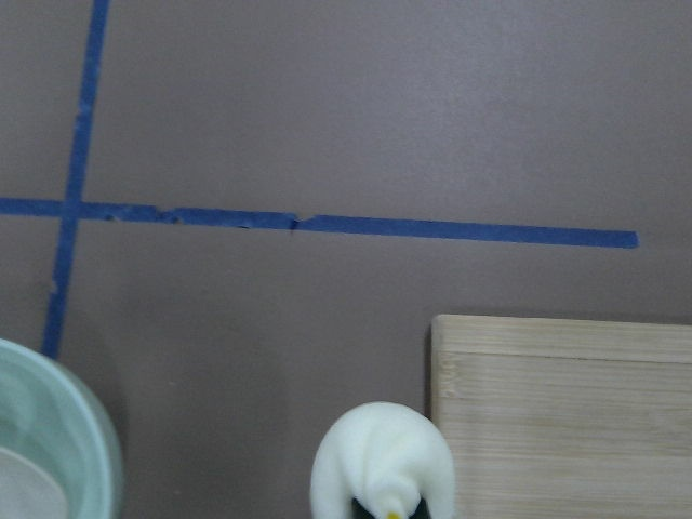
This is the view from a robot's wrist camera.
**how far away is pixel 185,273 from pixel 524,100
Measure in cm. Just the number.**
22.3

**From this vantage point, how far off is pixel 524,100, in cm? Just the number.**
30.1

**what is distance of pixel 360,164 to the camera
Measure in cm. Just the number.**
29.1

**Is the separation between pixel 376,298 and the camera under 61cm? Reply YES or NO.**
YES.

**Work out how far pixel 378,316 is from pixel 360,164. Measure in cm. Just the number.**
8.8

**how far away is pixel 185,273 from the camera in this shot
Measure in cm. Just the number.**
27.7

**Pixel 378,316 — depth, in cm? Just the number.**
27.5

